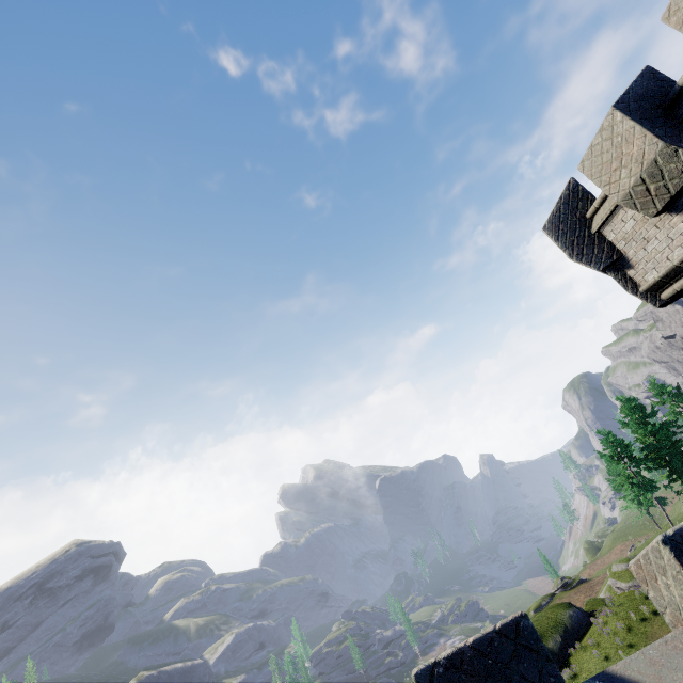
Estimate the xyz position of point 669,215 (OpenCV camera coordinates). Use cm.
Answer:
(629, -242, 654)

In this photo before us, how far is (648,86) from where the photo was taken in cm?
614

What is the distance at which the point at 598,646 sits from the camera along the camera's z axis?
89.0 feet

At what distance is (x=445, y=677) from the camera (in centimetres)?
347

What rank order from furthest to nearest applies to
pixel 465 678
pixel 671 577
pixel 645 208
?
pixel 645 208, pixel 671 577, pixel 465 678

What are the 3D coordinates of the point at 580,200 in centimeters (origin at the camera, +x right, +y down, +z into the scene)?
(584, -346, 836)

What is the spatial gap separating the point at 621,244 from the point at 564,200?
1787mm

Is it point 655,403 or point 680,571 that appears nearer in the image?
point 680,571

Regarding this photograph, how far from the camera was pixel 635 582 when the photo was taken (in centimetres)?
2938

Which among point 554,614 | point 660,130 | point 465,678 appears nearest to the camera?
point 465,678

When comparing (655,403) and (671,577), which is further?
(655,403)

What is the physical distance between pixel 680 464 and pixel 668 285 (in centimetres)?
3822

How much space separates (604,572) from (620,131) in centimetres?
8560

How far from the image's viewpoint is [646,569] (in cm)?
414

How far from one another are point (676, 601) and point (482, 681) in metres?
2.48

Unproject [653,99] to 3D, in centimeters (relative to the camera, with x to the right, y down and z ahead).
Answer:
(549, -425, 601)

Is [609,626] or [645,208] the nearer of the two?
[645,208]

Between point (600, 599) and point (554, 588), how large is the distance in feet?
125

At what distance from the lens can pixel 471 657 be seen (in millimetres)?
3502

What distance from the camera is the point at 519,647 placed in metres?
3.48

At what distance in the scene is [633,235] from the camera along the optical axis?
7387mm

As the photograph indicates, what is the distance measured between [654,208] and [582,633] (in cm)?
3935

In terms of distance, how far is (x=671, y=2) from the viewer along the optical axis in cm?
479
